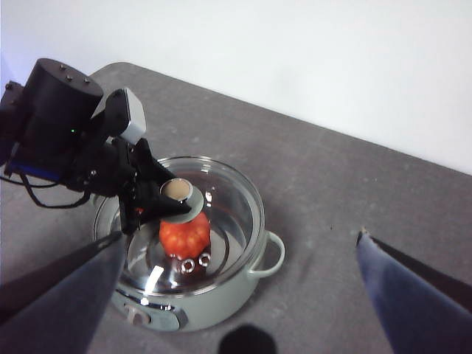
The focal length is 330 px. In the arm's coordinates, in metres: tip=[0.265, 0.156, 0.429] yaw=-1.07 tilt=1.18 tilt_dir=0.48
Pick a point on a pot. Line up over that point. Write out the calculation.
Pot: at (164, 293)
Going straight down, the gripper lands: below the image
Offset right in the image ≈ -0.074 m
Offset up in the image ≈ 0.115 m
Image right, in the arm's axes = (cos(yaw), sin(yaw)) = (cos(-1.07), sin(-1.07)) = (0.480, -0.877)
Image up, in the arm's axes = (-sin(yaw), cos(yaw)) = (0.877, 0.480)
Move = offset right × image right + offset up × image up = -0.074 × (0.480, -0.877) + 0.115 × (0.877, 0.480) = (0.065, 0.120) m
Target = tip + move = (0.265, 0.156) + (0.065, 0.120) = (0.330, 0.276) m
Length of the move = √(0.065² + 0.120²) = 0.136 m
Lined up before moving (within 0.02 m)? 0.136 ≥ 0.02, so no
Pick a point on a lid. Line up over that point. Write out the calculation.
Lid: at (155, 271)
Going straight down, the gripper lands: below the image
Offset right in the image ≈ -0.114 m
Offset up in the image ≈ 0.204 m
Image right, in the arm's axes = (cos(yaw), sin(yaw)) = (cos(-1.07), sin(-1.07)) = (0.480, -0.877)
Image up, in the arm's axes = (-sin(yaw), cos(yaw)) = (0.877, 0.480)
Move = offset right × image right + offset up × image up = -0.114 × (0.480, -0.877) + 0.204 × (0.877, 0.480) = (0.124, 0.198) m
Target = tip + move = (0.265, 0.156) + (0.124, 0.198) = (0.389, 0.354) m
Length of the move = √(0.124² + 0.198²) = 0.234 m
Lined up before moving (within 0.02 m)? 0.234 ≥ 0.02, so no
